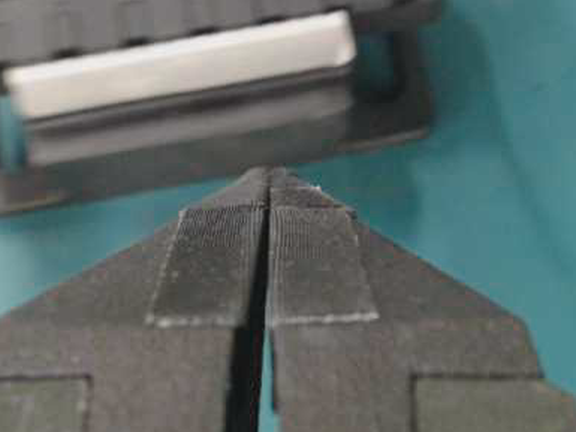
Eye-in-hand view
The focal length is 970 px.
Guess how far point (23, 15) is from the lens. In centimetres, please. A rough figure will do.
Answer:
29
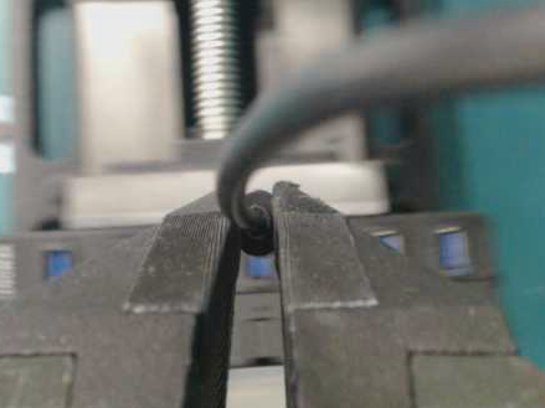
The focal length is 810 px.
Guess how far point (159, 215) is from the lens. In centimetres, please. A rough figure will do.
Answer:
26
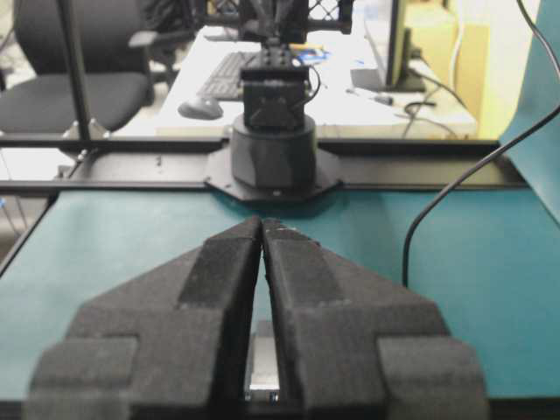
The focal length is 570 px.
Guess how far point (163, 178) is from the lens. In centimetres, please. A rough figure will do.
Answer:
84
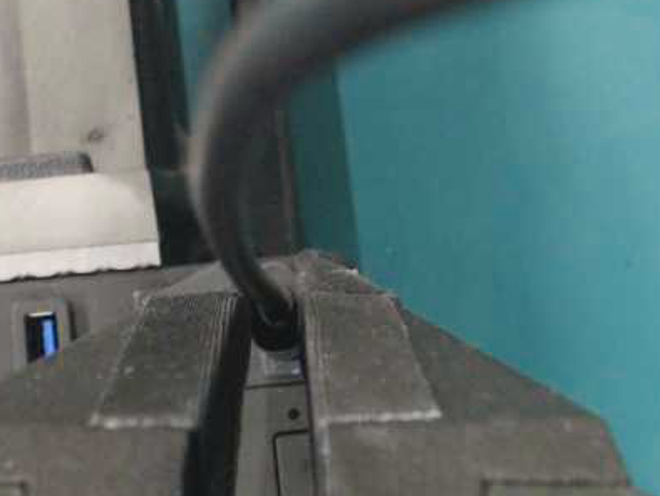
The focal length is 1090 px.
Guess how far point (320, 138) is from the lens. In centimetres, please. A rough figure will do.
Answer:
25
